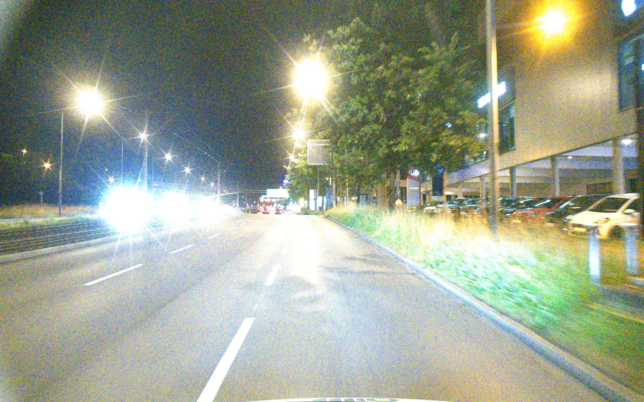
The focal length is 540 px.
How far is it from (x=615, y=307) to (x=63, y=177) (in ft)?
240

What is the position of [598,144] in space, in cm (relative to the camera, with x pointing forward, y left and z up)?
(3024, -1514, 284)

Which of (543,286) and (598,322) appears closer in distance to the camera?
(598,322)

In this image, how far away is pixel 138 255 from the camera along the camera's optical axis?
48.1 feet

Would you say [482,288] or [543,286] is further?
[482,288]

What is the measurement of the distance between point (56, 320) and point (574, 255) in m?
7.19

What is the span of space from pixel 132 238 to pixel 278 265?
32.3ft

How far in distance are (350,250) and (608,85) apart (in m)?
15.3

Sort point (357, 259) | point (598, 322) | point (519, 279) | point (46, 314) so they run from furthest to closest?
1. point (357, 259)
2. point (519, 279)
3. point (46, 314)
4. point (598, 322)

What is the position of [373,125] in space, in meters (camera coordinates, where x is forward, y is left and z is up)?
(23.16, -1.97, 2.97)

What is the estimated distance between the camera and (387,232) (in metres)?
20.7

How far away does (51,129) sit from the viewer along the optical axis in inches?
2778

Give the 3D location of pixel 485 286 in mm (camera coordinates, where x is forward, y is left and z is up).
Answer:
(8555, -2500, -1335)

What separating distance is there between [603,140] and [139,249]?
68.3 feet

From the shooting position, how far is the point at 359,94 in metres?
24.7

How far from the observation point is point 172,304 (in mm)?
7991

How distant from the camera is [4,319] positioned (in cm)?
687

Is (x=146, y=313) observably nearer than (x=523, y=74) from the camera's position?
Yes

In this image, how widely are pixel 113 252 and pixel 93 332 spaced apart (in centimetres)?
963

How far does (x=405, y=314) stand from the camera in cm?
743

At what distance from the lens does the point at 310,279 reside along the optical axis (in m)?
10.7

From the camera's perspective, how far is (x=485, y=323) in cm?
689

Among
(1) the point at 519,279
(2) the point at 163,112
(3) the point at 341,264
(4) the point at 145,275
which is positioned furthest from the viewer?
(2) the point at 163,112
